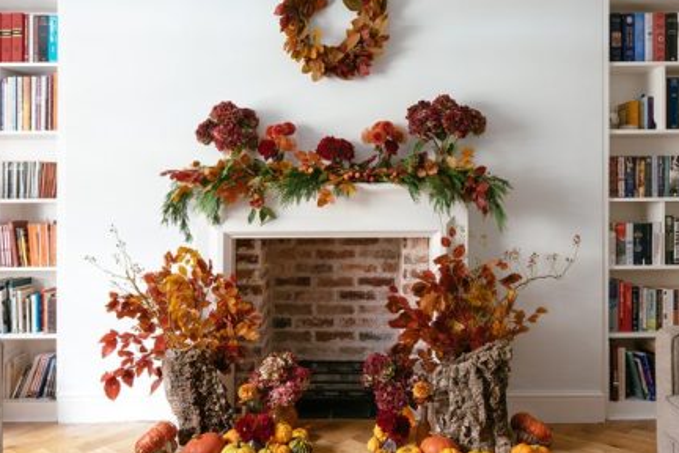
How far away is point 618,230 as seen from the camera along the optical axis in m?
3.15

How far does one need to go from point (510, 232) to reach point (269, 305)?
4.22 feet

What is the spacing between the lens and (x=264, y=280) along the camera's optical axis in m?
3.17

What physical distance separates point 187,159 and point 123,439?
52.4 inches

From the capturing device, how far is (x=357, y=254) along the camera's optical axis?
3387mm

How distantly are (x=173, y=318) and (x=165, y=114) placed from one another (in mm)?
1013

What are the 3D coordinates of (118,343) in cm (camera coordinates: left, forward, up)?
(104, 293, -55)

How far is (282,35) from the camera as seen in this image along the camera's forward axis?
3003mm

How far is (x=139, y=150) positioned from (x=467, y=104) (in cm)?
162

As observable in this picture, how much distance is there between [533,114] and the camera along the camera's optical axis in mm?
3074

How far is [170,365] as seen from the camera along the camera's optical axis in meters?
2.66

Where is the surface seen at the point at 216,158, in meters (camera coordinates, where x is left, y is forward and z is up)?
(0.60, 3.03, 0.34)

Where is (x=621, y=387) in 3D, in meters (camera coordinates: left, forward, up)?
(-1.39, 3.18, -0.79)

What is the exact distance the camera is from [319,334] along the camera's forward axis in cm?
345

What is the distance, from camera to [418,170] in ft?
9.21

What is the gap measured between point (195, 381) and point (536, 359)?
1.65 m

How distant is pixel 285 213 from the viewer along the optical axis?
2881mm

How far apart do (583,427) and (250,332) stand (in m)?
1.68
